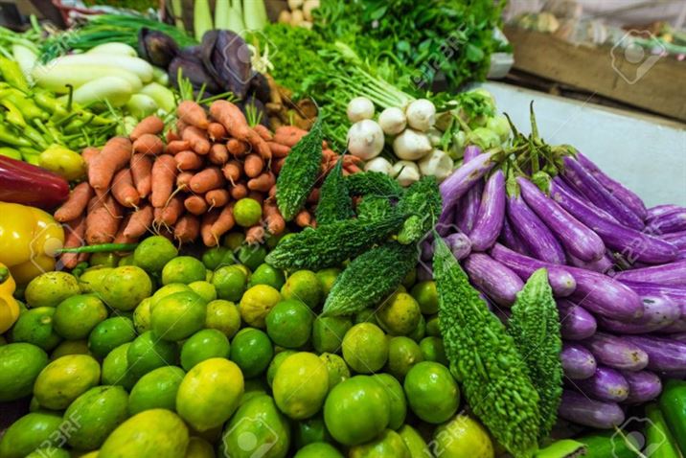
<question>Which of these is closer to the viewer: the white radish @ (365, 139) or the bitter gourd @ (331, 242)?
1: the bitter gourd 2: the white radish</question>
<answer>1</answer>
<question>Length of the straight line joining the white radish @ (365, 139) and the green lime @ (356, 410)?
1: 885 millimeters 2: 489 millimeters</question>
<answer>2</answer>
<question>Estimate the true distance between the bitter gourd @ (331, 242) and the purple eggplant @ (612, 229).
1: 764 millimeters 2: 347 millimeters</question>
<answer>2</answer>
